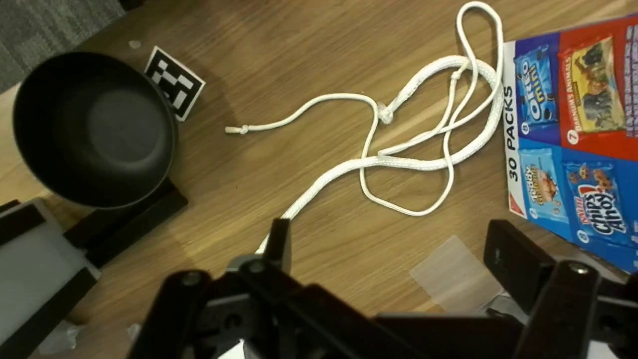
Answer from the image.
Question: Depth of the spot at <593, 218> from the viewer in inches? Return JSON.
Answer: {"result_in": 15.1}

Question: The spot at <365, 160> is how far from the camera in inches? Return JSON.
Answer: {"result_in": 19.5}

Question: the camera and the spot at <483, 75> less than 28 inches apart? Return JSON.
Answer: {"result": true}

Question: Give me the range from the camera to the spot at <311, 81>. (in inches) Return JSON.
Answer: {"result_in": 18.5}

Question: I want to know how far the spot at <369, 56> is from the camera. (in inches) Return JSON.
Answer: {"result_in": 18.4}

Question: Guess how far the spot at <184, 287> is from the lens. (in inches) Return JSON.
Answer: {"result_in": 4.0}

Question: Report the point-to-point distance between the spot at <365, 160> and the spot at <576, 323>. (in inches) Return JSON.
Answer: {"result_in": 16.3}

